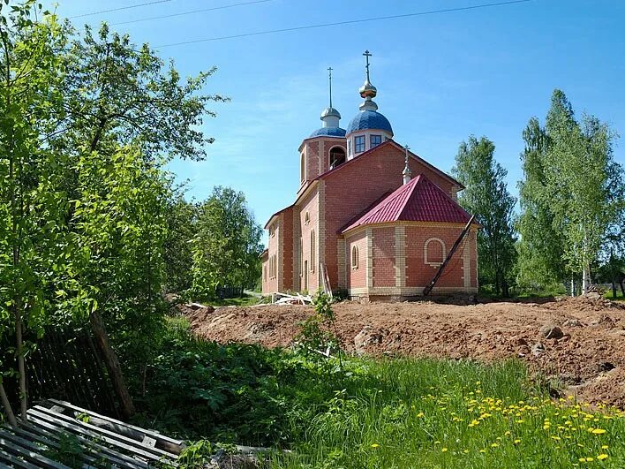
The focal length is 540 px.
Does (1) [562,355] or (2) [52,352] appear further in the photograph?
(1) [562,355]

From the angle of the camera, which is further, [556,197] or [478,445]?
[556,197]

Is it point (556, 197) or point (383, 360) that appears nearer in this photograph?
point (383, 360)

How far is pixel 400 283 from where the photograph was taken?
21411 millimetres

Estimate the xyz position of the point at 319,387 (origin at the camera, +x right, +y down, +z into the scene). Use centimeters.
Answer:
(8, 185, 655)

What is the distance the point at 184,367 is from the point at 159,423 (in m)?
1.79

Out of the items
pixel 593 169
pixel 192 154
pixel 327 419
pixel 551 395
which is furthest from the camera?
pixel 593 169

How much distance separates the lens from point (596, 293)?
20.7m

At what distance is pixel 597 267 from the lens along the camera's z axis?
3070 centimetres

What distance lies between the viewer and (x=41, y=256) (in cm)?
424

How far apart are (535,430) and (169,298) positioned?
168 inches

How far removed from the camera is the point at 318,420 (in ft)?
17.9

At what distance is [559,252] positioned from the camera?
32.2 metres

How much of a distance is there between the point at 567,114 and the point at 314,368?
31670mm

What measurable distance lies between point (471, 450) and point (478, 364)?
131 inches

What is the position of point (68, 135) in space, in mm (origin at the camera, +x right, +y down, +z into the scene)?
(-4185, -1695, 9151)

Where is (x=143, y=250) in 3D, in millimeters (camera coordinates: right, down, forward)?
(-1841, 173, 5832)

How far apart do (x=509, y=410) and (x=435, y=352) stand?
12.4 ft

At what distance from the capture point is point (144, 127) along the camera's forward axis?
1284cm

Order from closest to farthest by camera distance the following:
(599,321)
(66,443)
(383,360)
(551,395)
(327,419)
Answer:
(66,443) < (327,419) < (551,395) < (383,360) < (599,321)

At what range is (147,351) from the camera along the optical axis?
19.4 feet

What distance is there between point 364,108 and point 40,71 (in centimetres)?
2917

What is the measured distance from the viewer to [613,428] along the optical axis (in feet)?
15.4
